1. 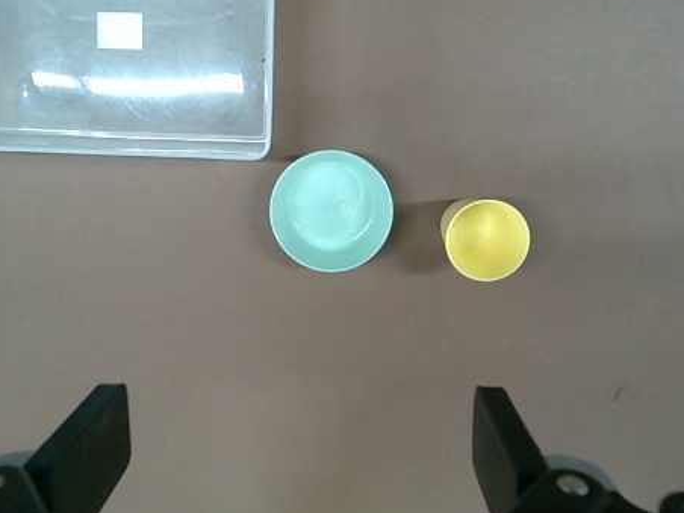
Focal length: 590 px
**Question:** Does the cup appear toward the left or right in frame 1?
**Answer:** Right

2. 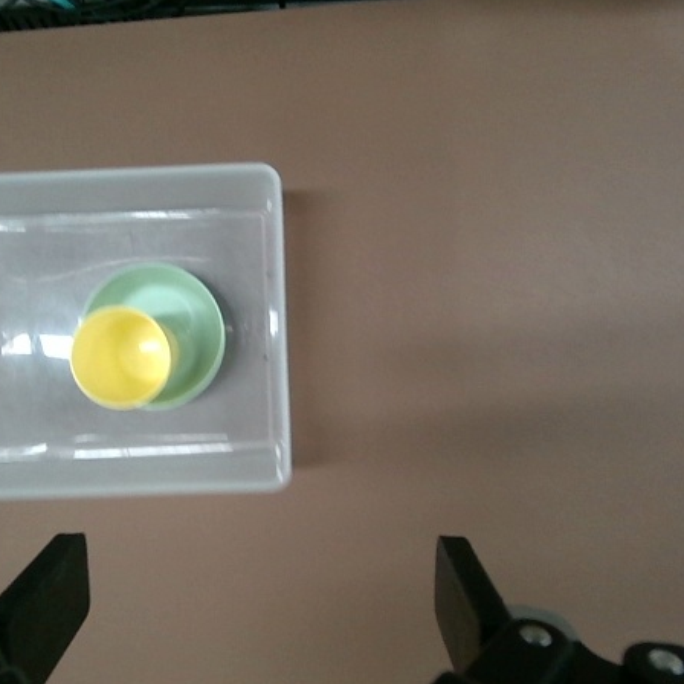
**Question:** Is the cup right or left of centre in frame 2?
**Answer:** Left

